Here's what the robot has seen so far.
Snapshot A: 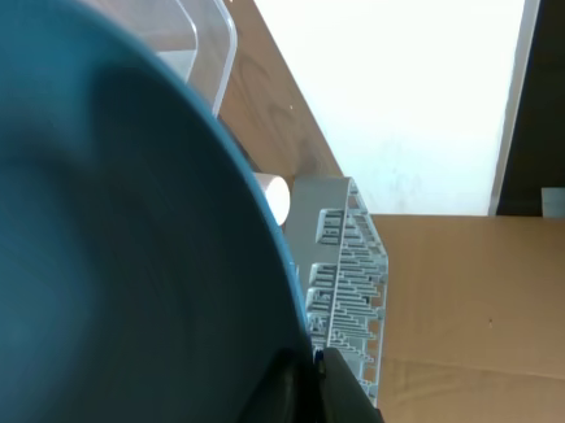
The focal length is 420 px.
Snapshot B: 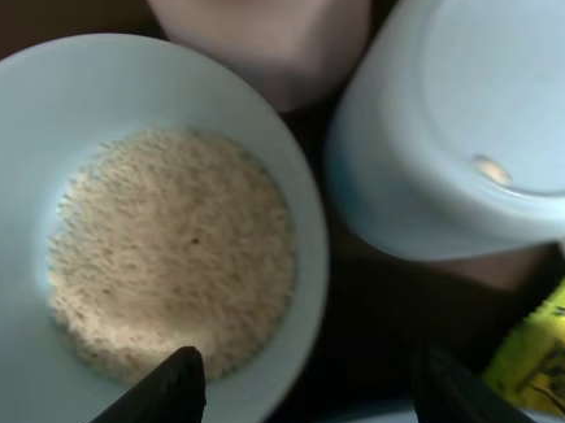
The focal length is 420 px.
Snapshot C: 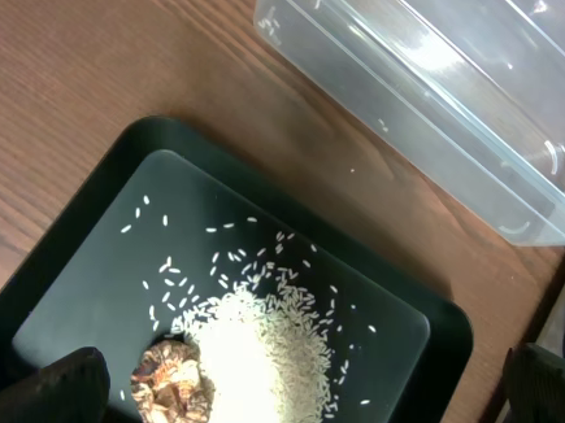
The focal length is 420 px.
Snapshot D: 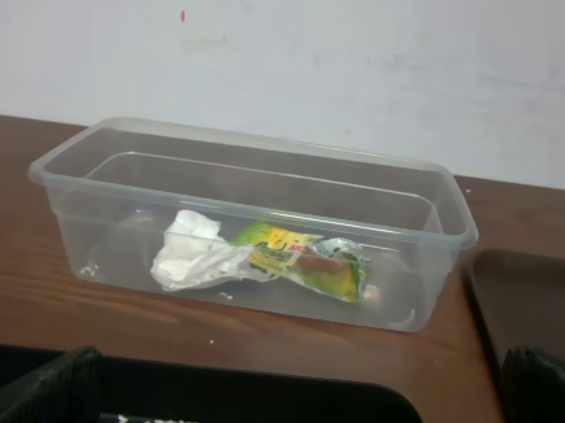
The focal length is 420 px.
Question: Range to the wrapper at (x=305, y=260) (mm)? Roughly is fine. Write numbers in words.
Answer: Three hundred two millimetres.

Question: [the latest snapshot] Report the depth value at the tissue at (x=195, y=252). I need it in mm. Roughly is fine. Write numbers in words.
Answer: Three hundred nineteen millimetres.

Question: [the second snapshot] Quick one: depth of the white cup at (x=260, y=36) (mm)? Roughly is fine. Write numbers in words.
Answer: One hundred nine millimetres.

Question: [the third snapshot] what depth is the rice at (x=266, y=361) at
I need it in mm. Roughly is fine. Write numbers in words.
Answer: Two hundred eighty-seven millimetres.

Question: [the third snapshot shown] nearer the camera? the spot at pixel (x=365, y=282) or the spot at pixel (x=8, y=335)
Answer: The spot at pixel (x=8, y=335).

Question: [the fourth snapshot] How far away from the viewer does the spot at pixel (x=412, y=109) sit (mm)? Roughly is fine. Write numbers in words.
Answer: Five hundred fifty-eight millimetres.

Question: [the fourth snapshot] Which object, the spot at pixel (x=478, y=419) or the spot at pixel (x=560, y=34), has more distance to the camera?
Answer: The spot at pixel (x=560, y=34).

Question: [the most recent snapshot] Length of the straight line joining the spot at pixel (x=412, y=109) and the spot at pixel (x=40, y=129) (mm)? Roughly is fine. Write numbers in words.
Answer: Five hundred fifteen millimetres.

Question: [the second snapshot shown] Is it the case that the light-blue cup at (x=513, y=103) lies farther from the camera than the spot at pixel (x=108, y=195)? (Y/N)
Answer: N.

